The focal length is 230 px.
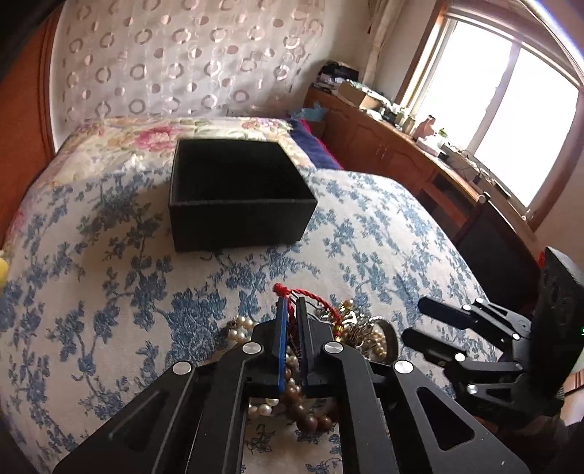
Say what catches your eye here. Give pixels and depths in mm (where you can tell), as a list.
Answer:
- cluttered wooden sideboard [401,145]: 1205 mm
- curtain [182,54]

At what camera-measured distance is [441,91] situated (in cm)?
121.6

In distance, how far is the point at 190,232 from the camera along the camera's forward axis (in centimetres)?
17.1

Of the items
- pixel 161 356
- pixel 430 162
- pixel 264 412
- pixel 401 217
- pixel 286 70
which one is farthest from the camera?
pixel 286 70

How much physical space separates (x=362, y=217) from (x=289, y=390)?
254mm

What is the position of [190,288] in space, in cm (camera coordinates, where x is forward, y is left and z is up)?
(16.9, 8.3, -3.3)

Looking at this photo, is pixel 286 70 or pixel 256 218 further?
pixel 286 70

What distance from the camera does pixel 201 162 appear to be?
0.789 feet

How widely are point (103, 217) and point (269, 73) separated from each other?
204.7cm

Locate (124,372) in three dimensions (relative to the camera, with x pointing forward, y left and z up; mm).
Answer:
(107, 118, -88)

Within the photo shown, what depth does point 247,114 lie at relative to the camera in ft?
5.932

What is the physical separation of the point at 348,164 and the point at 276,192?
156.7 centimetres

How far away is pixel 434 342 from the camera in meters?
0.127

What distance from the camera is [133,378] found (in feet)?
0.351

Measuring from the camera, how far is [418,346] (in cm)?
13.5

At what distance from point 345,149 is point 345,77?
803 millimetres

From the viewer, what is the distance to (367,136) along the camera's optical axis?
1.424 m

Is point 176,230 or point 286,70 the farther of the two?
point 286,70
